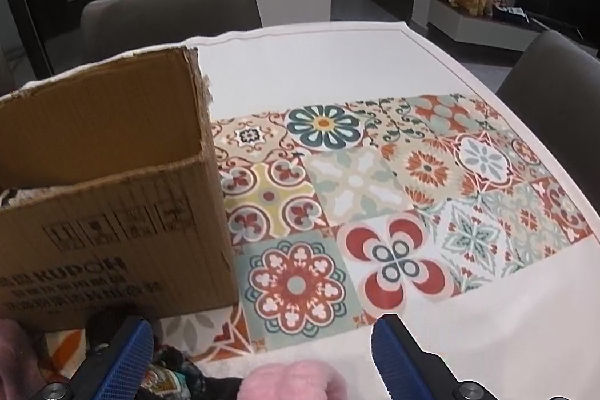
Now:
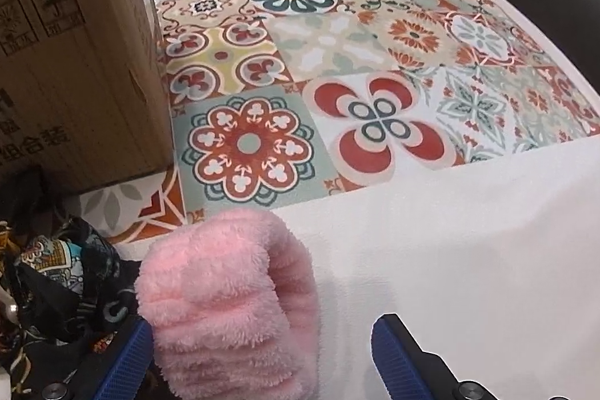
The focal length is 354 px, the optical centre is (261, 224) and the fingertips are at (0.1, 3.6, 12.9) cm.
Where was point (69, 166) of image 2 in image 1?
[158, 303]
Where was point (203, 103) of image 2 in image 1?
[258, 245]
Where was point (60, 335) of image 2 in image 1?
out of view
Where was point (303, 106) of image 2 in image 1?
[337, 251]
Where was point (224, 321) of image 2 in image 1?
out of view
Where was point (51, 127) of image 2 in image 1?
[153, 281]
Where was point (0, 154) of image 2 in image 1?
[103, 293]
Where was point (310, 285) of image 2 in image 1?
out of view
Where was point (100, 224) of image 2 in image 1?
[181, 345]
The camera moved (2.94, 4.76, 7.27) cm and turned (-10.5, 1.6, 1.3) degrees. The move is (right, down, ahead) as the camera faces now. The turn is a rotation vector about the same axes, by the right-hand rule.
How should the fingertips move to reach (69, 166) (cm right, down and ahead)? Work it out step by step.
Same point in image 1: (158, 303)
Lens distortion: too large to triangulate
Depth ≈ 18.1 cm
Right of the camera ≈ -11.1 cm
Down from the camera ≈ -3.4 cm
From the fingertips = (right, down, depth) − fingertips = (-11.1, -3.4, 18.1) − (0.1, 3.6, 12.9) = (-11.2, -7.0, 5.2) cm
Would the fingertips close on that exact spot? no
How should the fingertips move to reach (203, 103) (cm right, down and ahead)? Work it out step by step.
Same point in image 1: (258, 245)
Lens distortion: too large to triangulate
Depth ≈ 24.0 cm
Right of the camera ≈ -4.1 cm
Down from the camera ≈ -8.7 cm
From the fingertips = (right, down, depth) − fingertips = (-4.1, -8.7, 24.0) − (0.1, 3.6, 12.9) = (-4.2, -12.3, 11.1) cm
Would the fingertips close on that exact spot? no
